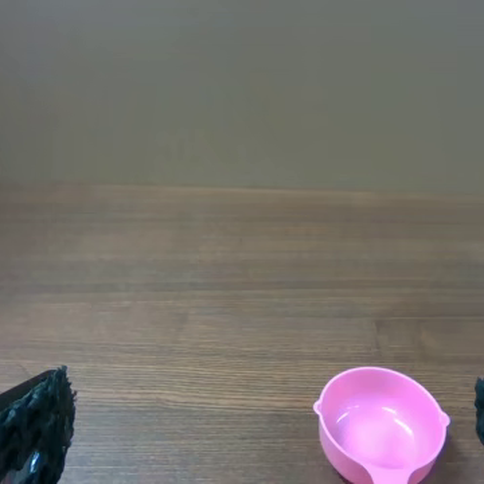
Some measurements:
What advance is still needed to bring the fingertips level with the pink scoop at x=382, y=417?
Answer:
around 13.3 cm
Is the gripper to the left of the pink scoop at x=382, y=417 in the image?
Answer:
yes
